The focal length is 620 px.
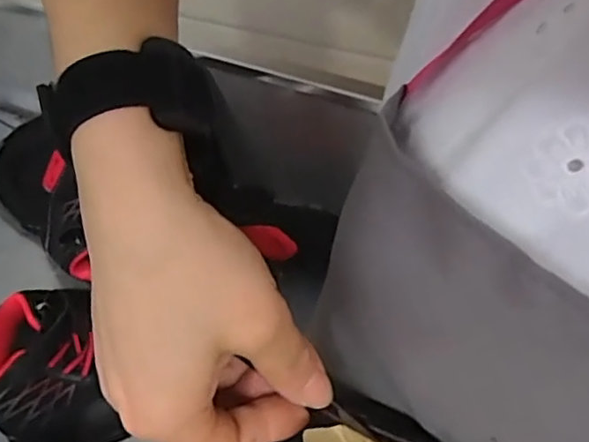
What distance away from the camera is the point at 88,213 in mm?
191

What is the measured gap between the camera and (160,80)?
8.02 inches

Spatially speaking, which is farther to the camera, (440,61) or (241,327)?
(440,61)

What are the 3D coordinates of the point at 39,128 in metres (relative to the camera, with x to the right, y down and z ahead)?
(-0.297, -0.107, 0.678)

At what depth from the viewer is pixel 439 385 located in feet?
0.68

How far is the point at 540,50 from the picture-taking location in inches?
7.61

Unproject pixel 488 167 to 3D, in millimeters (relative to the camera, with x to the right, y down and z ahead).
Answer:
(57, -17, 198)

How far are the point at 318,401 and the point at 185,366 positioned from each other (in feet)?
0.20

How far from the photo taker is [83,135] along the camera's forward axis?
0.19 metres

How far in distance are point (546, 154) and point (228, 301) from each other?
101 mm

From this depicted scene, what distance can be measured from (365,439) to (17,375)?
35.7 centimetres

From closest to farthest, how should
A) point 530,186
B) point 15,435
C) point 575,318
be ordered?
point 575,318
point 530,186
point 15,435

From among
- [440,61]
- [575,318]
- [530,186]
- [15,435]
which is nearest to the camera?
[575,318]

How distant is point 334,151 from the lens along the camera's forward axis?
0.63 meters

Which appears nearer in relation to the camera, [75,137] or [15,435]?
[75,137]

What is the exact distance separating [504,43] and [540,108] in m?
0.03

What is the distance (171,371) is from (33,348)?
36.4cm

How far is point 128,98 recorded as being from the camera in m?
0.19

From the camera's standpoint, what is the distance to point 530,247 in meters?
0.19

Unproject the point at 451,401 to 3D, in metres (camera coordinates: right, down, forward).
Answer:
(0.047, 0.055, 0.205)

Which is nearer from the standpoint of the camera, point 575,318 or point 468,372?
point 575,318

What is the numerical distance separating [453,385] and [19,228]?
0.56 metres

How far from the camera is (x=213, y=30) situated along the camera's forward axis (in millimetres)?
616
